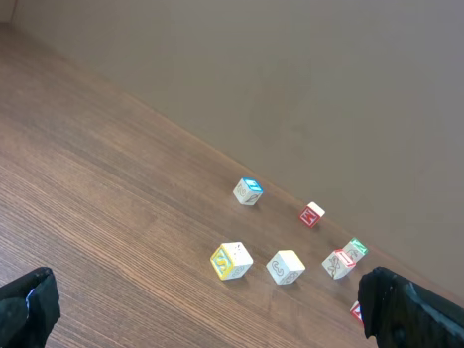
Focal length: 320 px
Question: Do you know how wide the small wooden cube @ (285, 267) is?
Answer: 39 mm

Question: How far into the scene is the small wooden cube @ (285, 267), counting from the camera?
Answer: 385 mm

